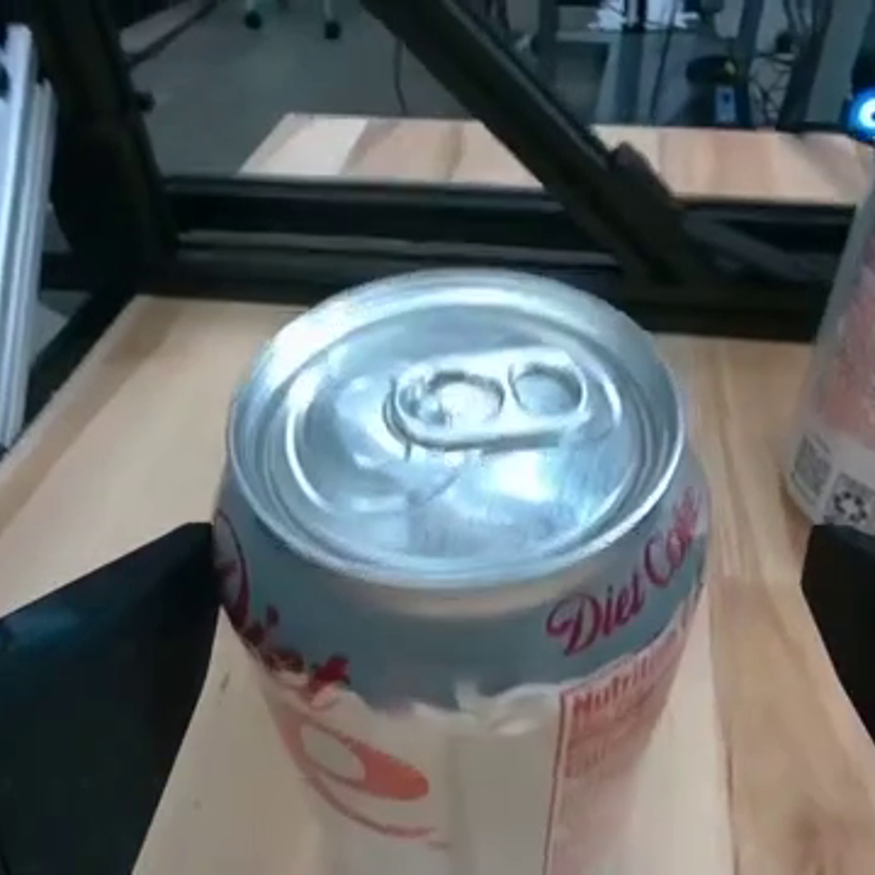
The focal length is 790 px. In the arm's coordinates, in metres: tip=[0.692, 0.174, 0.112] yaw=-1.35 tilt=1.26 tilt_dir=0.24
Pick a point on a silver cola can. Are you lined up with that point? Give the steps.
Silver cola can: at (460, 518)
Spot straight below the gripper: (535, 565)
Gap right in the picture ≈ -0.009 m
Gap up in the picture ≈ -0.013 m (as if seen from straight overhead; perspective puts the point's pixel above the landing spot)
Picture right, in the arm's axes = (cos(yaw), sin(yaw)) = (cos(-1.35), sin(-1.35)) = (0.219, -0.976)
Picture up, in the arm's axes = (-sin(yaw), cos(yaw)) = (0.976, 0.219)
Move = gap right * picture right + gap up * picture up = -0.009 * (0.219, -0.976) + (-0.013) * (0.976, 0.219) = (-0.015, 0.006) m
New position = tip + move = (0.692, 0.174) + (-0.015, 0.006) = (0.677, 0.180) m
Length of the move = sqrt((-0.015)^2 + 0.006^2) = 0.016 m
Lined up (within 0.02 m)? 0.016 < 0.02, so yes
